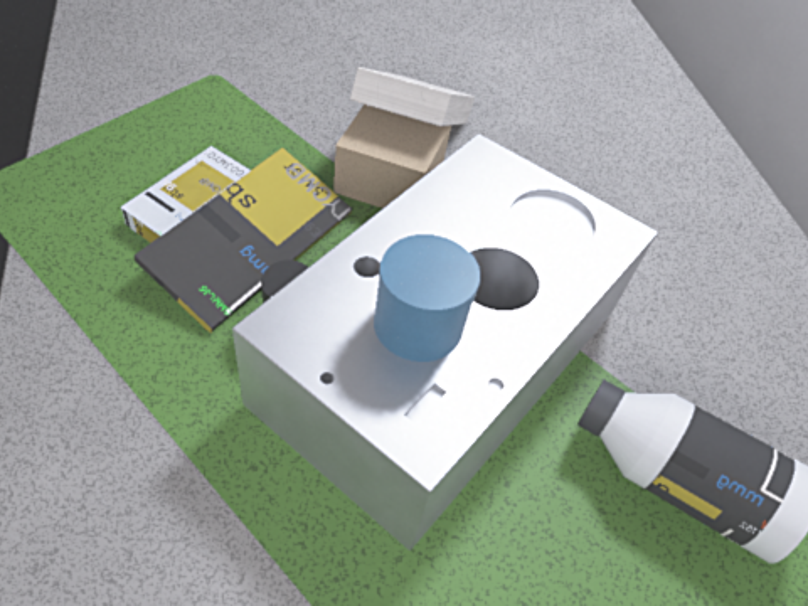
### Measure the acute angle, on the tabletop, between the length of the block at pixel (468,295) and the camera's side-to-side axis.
51°

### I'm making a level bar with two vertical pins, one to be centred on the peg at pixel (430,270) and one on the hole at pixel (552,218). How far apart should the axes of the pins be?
11.6 centimeters

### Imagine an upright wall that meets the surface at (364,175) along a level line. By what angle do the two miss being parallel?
0°

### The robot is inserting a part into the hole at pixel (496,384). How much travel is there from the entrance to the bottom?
0.4 centimeters

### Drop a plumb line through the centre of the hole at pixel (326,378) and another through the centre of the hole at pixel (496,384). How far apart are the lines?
8.2 centimeters

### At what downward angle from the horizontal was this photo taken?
51°

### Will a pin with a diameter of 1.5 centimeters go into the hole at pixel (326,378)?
no

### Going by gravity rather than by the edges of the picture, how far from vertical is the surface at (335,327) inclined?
90°

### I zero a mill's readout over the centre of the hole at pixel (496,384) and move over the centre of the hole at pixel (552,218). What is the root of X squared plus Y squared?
12.5 centimeters

